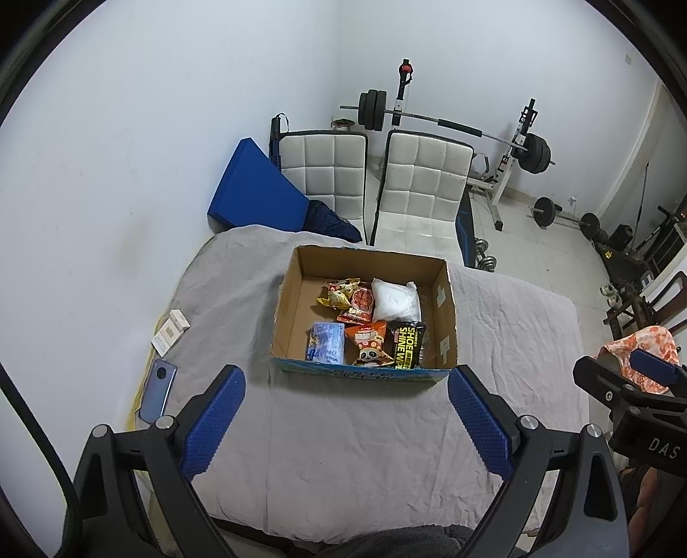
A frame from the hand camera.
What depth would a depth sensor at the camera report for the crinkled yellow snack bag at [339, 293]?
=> Roughly 56 centimetres.
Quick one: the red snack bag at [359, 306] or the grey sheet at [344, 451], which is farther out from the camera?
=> That's the red snack bag.
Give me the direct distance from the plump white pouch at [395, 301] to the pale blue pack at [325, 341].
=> Somewhere around 17 centimetres.
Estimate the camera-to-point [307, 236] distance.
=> Somewhere near 71 centimetres.
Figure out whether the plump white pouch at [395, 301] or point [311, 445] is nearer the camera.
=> Point [311, 445], by the look of it.
